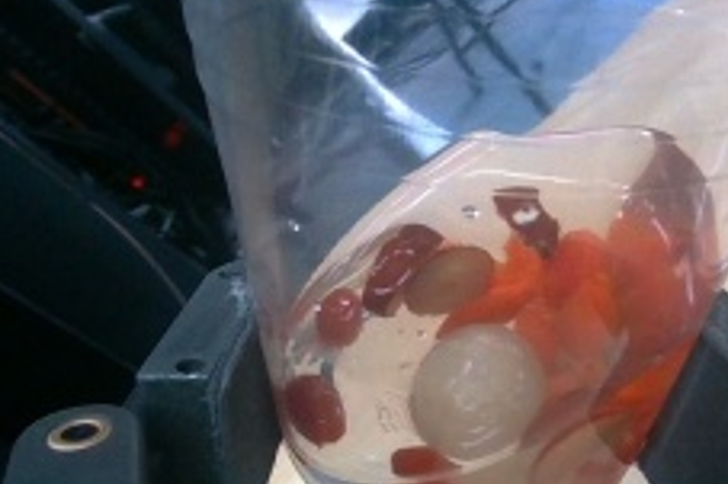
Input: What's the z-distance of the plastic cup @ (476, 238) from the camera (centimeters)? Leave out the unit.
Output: 6.9
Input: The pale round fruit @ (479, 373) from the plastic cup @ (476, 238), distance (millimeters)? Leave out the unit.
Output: 16
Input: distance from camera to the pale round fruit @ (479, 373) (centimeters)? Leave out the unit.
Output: 7.6
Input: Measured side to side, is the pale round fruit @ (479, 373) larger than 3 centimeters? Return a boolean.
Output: false
